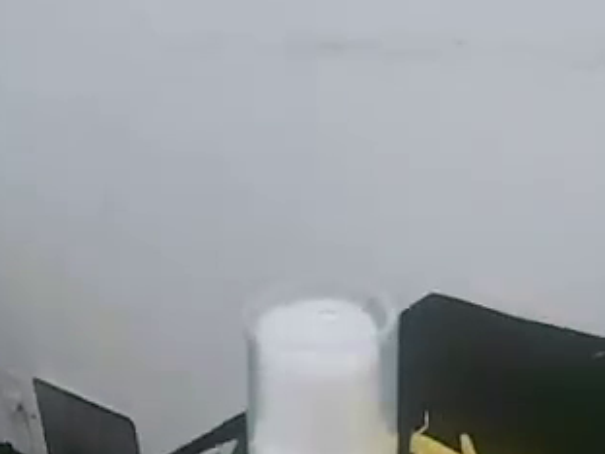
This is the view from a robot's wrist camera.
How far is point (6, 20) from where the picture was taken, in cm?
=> 125.7 cm
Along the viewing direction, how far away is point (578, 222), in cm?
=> 79.1 cm
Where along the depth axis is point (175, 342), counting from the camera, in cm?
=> 125.6 cm
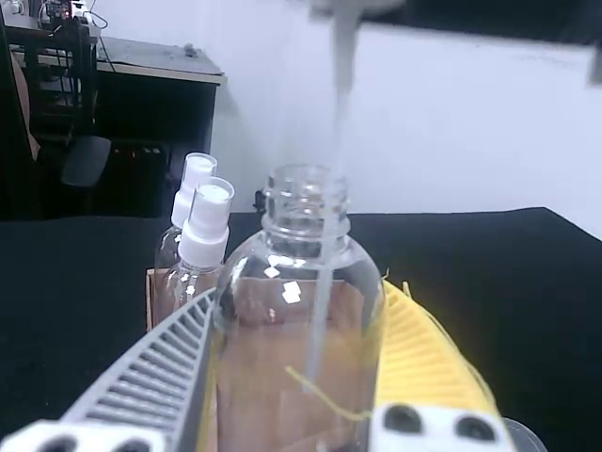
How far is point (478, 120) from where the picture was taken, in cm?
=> 92.9 cm
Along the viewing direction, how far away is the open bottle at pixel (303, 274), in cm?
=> 9.8 cm
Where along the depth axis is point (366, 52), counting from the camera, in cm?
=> 124.3 cm
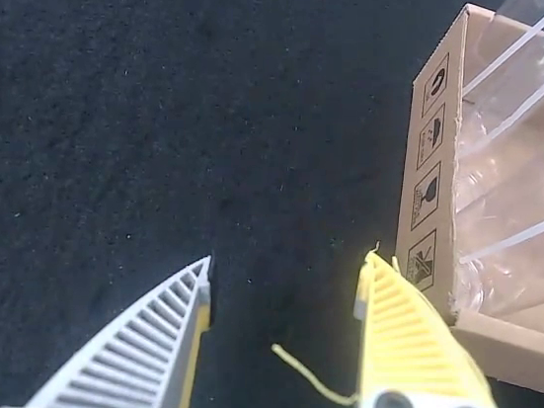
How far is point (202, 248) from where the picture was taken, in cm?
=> 19.3 cm
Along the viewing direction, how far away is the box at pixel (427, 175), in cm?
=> 19.3 cm
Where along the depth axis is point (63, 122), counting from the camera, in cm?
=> 20.9 cm
